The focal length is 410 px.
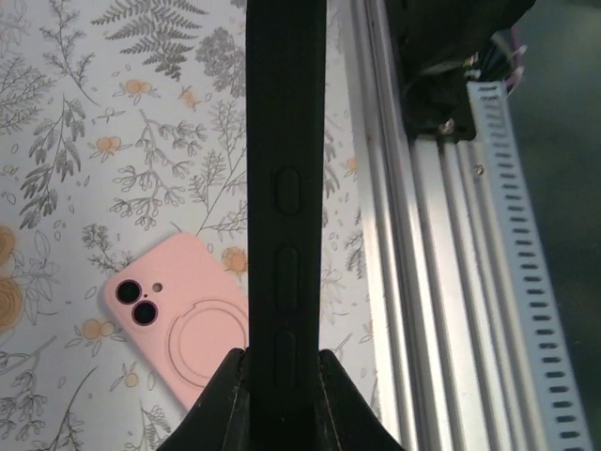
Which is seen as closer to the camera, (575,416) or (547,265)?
(575,416)

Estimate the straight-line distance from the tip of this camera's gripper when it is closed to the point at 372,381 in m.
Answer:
0.23

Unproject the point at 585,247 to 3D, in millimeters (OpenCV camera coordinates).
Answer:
(265, 21, 394)

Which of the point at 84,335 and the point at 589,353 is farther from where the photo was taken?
the point at 589,353

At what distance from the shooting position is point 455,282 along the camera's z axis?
0.34m

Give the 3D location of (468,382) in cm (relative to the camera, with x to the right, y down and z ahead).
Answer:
(12.8, 12.1, 31.9)

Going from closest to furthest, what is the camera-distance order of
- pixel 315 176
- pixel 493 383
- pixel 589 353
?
pixel 315 176, pixel 493 383, pixel 589 353

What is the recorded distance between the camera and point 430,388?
31.0 centimetres

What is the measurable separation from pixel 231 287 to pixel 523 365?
24.2cm

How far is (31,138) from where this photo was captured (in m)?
0.29

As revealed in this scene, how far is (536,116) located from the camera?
17.17 inches

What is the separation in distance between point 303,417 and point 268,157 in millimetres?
40

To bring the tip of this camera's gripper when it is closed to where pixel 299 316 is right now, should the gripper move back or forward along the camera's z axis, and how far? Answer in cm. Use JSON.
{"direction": "back", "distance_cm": 2.7}

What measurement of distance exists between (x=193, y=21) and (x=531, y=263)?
0.37m

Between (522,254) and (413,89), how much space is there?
0.588 ft

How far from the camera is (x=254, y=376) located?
7.0 cm

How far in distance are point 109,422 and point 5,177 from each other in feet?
0.60

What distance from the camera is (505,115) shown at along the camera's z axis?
42.4 centimetres

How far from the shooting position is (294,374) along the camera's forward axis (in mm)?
71

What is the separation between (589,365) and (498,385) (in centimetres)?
9.1

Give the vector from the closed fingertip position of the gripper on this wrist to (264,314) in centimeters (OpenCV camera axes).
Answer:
(-0.2, -1.9, -2.7)

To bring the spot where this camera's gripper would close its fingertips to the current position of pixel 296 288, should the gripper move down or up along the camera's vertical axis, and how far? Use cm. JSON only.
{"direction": "up", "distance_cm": 2.4}

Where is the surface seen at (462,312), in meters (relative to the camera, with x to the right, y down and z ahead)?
(0.131, 0.070, 0.338)

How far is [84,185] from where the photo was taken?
0.29m

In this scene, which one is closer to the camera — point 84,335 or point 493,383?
point 84,335

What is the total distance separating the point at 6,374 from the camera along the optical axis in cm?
23.7

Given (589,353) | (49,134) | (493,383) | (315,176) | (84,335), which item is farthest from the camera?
(589,353)
